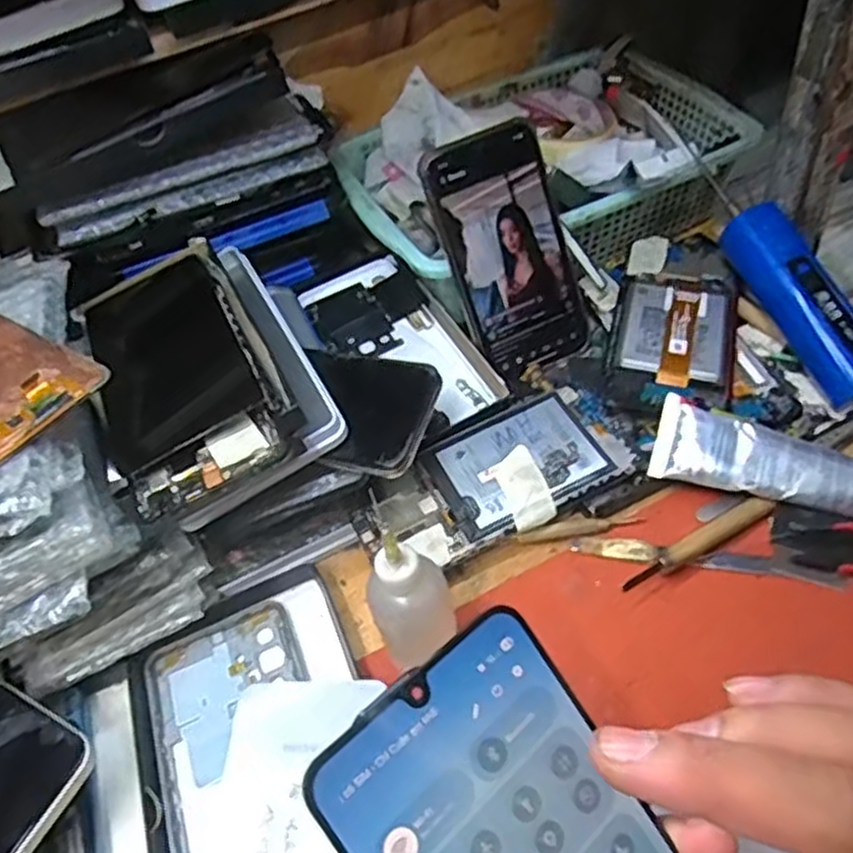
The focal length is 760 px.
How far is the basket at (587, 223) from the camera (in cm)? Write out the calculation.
Opposite edges: (377, 240), (743, 111)
Actual span ≈ 27.6 cm
Span in pixels = √((743 − 377)² + (240 − 111)²) = 388 px
Depth = focal length × actual span / span in pixels = 760 × 27.6 / 388 = 54.1 cm
